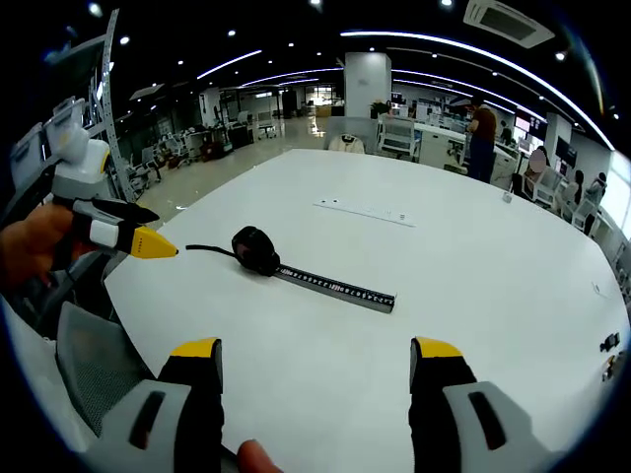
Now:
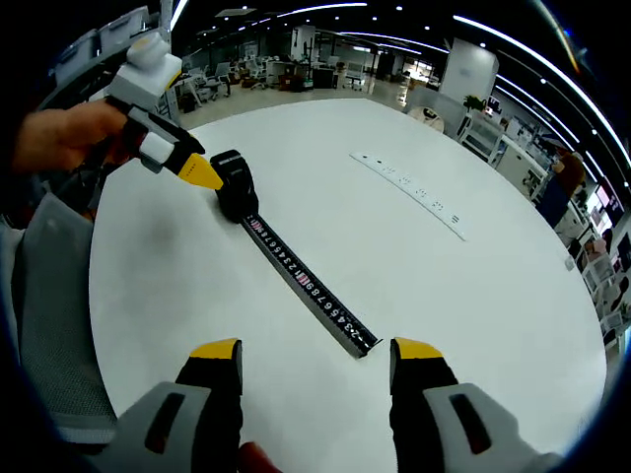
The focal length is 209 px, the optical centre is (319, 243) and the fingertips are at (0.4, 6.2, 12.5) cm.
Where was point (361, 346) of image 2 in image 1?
[387, 304]
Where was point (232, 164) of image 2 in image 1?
[255, 235]
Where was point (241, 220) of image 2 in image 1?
[273, 273]
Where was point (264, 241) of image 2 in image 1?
[299, 279]
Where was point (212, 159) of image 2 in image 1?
[235, 236]
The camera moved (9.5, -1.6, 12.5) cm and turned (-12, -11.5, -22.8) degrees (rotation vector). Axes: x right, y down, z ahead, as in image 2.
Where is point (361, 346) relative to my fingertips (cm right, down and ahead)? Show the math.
In image 1: (387, 304)
Lens distortion: small
With the camera's turn undone = (387, 304) rotated by (12, 11.5, 22.8) degrees = (409, 293)
Parallax in y = 293 - 346 = -53 px
Pixels from centre = 293 - 243 = 50 px
Depth = (focal length * move down - pixels from centre * move ahead) / parallax = (209 * (-1.6) - 50 * 12.5) / (-53) = (-334.4 - 625) / (-53) = -959.4 / (-53) = 18.1 cm
Right of the camera ≈ 4.0 cm
Down from the camera ≈ 9.9 cm
Offset = (right, down, depth) - fingertips = (4.0, 9.9, 18.1) - (0.4, 6.2, 12.5) = (3.6, 3.7, 5.6) cm
If I closed now, would that point be between the fingertips? no
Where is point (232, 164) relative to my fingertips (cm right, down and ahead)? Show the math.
In image 1: (255, 235)
Lens distortion: too large to triangulate
Estimated depth ≈ 23.1 cm
Right of the camera ≈ -10.8 cm
Down from the camera ≈ -9.9 cm
Offset = (right, down, depth) - fingertips = (-10.8, -9.9, 23.1) - (0.4, 6.2, 12.5) = (-11.2, -16.1, 10.6) cm
If I closed now, would that point be between the fingertips? no
